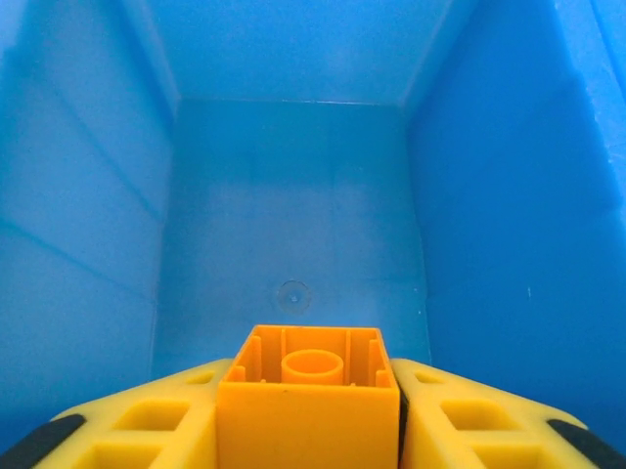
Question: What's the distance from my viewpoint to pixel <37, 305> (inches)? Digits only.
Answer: 3.6

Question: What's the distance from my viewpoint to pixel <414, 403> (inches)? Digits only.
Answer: 2.7

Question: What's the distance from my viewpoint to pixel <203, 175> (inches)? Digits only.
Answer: 7.7

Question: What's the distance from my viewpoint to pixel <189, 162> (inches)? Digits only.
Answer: 7.7

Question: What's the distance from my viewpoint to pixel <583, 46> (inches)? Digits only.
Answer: 3.8

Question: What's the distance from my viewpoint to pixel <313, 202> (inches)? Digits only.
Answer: 7.7

